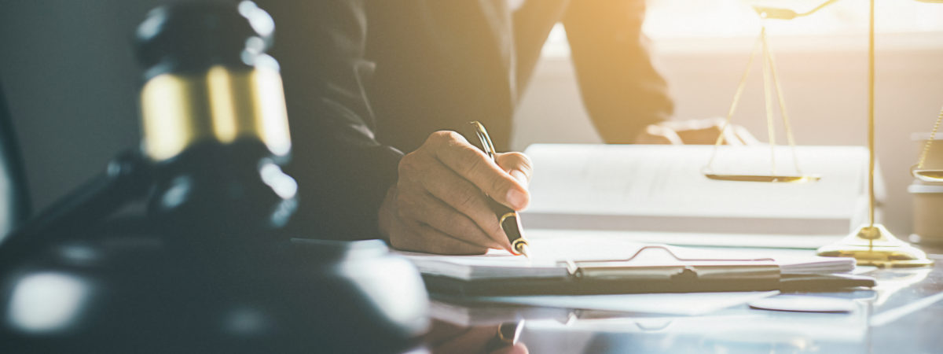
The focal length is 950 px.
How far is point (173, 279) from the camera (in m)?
0.349
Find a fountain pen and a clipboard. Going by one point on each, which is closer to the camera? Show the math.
Fountain pen: pixel (499, 208), depth ≈ 72.5 cm
Clipboard: pixel (645, 279), depth ≈ 56.6 cm
Comparison: 56.6 < 72.5
Answer: clipboard
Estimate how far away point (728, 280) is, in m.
0.568
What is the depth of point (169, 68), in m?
0.341
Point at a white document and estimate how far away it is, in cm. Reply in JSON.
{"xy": [603, 252], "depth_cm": 65.6}
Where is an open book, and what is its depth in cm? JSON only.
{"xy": [691, 193], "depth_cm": 95.2}
